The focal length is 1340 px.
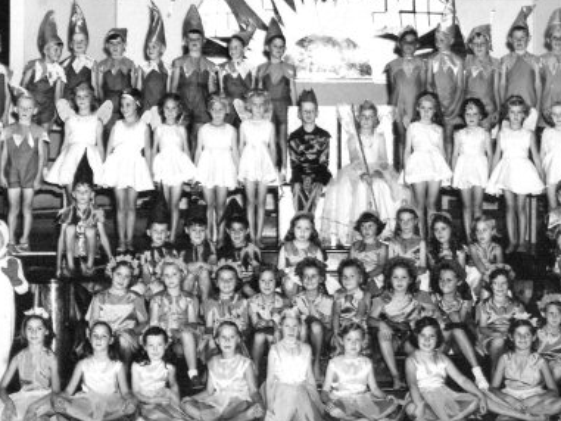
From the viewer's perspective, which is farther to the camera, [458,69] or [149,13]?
[149,13]

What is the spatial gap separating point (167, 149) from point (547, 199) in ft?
7.98

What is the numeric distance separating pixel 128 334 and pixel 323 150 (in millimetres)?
2201

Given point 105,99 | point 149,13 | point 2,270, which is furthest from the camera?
point 149,13

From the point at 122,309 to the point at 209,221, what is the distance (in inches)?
49.1

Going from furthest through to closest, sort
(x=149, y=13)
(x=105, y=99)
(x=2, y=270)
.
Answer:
(x=149, y=13) > (x=105, y=99) > (x=2, y=270)

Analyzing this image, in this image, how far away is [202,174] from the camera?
8439 millimetres

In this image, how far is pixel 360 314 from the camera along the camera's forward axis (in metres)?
7.38

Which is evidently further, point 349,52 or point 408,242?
point 349,52

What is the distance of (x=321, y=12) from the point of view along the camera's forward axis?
11.4 m

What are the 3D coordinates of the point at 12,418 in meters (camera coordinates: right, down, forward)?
(-1.38, 1.07, 6.97)

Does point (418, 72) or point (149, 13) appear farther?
point (149, 13)

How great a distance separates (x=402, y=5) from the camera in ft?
37.3

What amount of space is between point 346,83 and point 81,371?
16.3ft

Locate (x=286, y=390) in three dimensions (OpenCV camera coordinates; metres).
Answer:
(0.03, 0.93, 6.96)

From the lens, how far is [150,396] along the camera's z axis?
7.01 meters

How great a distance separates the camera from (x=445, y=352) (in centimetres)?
728

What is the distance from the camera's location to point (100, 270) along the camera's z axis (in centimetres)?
785

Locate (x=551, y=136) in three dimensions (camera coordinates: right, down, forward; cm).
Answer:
(171, -47, 839)

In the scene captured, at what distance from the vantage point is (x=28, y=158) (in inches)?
330

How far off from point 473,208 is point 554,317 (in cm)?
134

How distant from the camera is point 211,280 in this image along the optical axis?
7.65 meters

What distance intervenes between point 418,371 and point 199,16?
4.82 m
